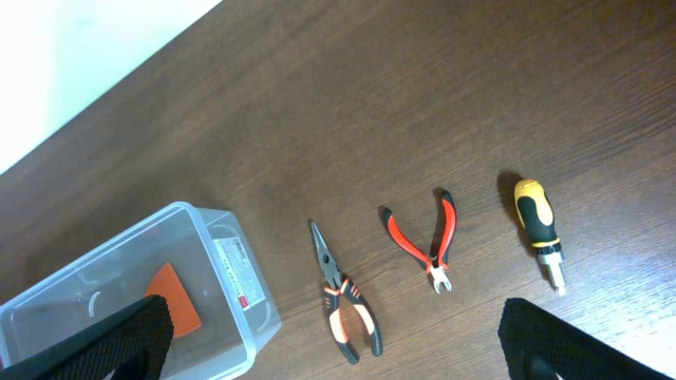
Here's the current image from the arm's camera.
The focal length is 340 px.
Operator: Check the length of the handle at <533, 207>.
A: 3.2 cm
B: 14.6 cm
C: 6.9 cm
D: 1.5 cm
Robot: C
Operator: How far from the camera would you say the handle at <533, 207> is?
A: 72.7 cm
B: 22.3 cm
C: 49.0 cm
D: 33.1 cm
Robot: D
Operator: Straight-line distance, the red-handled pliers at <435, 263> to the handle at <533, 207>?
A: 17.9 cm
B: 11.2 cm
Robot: B
